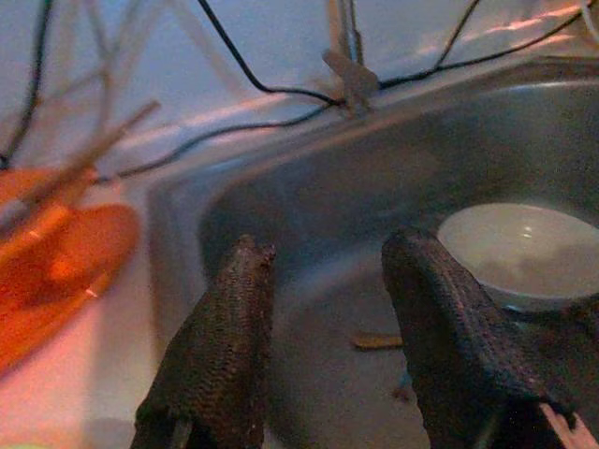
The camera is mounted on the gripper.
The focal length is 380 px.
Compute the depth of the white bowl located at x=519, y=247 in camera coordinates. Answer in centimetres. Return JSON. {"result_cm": 44.6}
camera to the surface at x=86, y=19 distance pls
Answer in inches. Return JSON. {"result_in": 13.8}
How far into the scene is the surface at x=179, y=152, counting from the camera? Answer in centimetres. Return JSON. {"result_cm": 43.9}
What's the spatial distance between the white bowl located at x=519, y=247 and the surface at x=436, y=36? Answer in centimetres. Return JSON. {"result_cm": 29.7}
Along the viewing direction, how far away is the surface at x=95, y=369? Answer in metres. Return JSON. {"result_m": 0.197}
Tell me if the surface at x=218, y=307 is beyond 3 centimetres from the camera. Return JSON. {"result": true}
